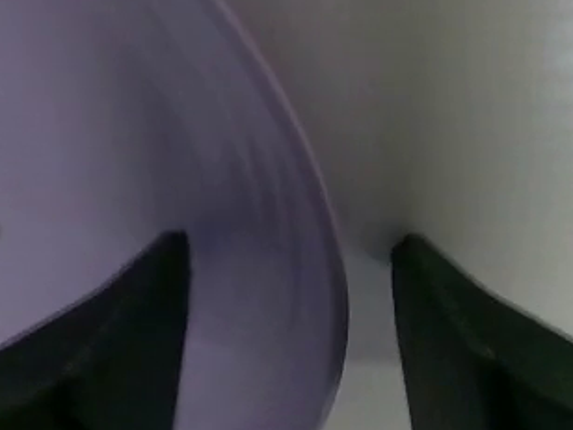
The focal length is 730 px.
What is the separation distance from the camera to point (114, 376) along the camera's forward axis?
0.293 ft

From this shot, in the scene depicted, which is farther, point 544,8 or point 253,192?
point 253,192

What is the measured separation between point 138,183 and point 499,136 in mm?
72

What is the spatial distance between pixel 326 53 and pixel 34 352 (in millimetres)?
68

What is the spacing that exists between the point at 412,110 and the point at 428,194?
0.061ft

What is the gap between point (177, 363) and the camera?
13.5 centimetres

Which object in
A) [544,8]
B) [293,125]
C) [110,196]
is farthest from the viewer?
[110,196]

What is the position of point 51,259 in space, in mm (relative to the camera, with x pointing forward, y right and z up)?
(169, -53, -10)

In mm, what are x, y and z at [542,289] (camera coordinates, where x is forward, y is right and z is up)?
(149, 52, -15)

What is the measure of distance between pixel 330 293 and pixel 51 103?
0.07 metres

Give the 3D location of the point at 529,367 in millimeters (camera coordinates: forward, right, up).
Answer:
(81, 26, -16)

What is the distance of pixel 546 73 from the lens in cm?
12.1

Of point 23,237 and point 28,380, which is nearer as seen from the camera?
point 28,380

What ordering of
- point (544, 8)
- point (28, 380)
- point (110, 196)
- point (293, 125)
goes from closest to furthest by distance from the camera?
point (28, 380) < point (544, 8) < point (293, 125) < point (110, 196)

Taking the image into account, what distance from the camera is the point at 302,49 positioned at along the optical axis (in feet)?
0.41

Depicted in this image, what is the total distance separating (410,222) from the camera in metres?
0.14

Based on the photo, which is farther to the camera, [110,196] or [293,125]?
[110,196]

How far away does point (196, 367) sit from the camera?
16.7 cm

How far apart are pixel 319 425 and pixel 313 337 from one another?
0.078 feet

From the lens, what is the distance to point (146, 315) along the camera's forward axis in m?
0.11

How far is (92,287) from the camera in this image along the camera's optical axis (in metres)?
0.17

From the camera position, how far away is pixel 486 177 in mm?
135

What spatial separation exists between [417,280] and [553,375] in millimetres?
43
